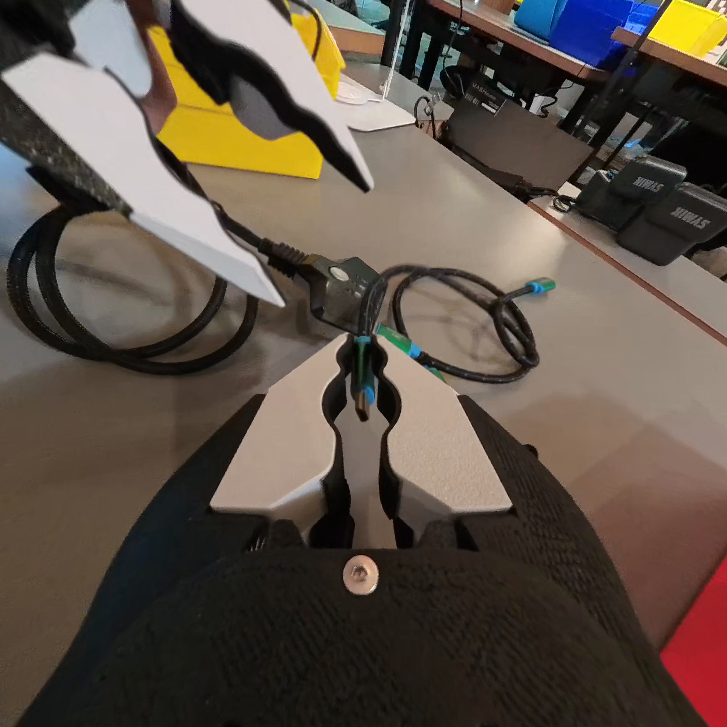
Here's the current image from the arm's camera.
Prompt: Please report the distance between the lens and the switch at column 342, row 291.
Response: 198 mm, roughly.

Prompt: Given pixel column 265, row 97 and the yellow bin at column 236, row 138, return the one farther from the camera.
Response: The yellow bin at column 236, row 138 is deeper.

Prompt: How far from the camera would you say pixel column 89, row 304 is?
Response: I'd estimate 194 mm.

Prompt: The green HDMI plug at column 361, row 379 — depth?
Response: Roughly 136 mm.

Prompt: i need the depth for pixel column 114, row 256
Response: That's 220 mm.

